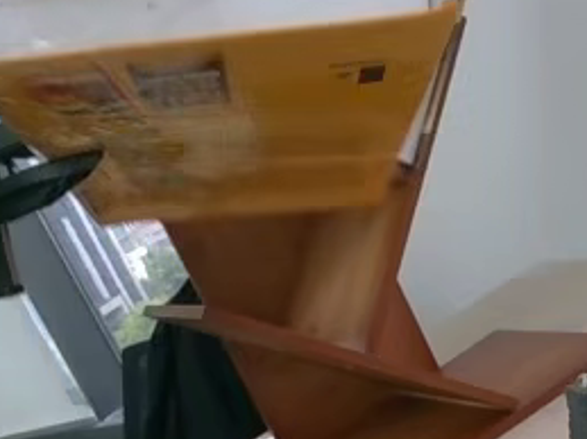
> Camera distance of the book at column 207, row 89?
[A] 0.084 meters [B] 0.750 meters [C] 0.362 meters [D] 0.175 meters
C
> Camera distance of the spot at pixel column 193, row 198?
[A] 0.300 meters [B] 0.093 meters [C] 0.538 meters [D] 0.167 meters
C
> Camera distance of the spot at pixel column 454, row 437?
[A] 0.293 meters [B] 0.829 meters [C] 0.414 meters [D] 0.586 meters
D
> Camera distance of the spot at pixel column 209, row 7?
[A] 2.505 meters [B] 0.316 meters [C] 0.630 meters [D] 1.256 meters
B
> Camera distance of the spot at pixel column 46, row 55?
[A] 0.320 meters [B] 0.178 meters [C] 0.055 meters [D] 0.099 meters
A
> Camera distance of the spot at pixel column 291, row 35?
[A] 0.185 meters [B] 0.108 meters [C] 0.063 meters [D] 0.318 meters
D
